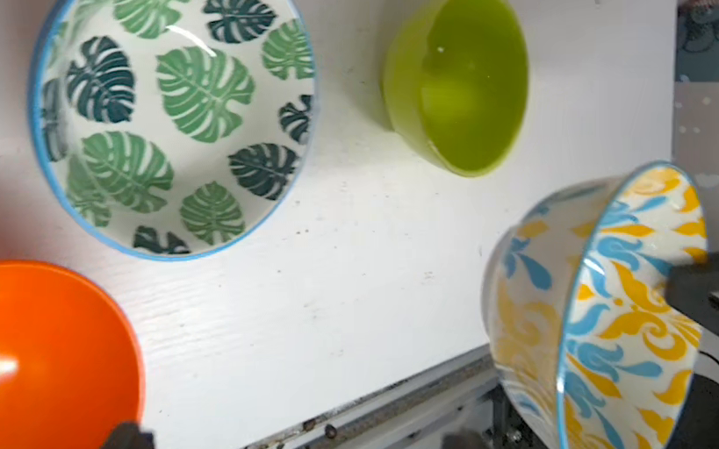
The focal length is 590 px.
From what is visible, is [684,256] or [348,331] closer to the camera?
[684,256]

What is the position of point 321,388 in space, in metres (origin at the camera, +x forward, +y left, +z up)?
(0.394, 0.026, -0.094)

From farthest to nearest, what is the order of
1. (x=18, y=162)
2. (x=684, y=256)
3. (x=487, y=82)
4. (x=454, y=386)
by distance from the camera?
(x=454, y=386) → (x=487, y=82) → (x=684, y=256) → (x=18, y=162)

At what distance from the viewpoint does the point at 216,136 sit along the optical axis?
0.280 meters

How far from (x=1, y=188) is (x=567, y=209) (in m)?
0.231

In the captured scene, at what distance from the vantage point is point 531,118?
20.18 inches

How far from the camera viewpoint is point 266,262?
1.141 feet

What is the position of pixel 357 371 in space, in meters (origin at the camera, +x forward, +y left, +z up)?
(0.414, 0.003, -0.087)

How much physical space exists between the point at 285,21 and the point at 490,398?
37.3 centimetres

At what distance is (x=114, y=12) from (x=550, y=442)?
0.747 feet

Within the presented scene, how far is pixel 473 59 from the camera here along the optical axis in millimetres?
392

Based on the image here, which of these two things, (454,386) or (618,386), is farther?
(454,386)

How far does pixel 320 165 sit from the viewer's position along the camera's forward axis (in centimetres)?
36.2

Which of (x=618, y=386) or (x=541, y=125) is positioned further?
(x=541, y=125)

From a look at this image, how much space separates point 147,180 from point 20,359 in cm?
8.4

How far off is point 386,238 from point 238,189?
0.539 feet

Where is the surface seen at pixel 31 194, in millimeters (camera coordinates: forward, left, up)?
(252, 146, 13)

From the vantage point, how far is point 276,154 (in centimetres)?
27.0

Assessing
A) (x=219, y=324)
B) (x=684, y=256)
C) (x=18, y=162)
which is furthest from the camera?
(x=219, y=324)

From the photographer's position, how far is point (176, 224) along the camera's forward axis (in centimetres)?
24.7

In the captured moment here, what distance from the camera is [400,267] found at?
42.7cm

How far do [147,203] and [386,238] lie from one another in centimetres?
19.5

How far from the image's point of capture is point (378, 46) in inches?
14.93
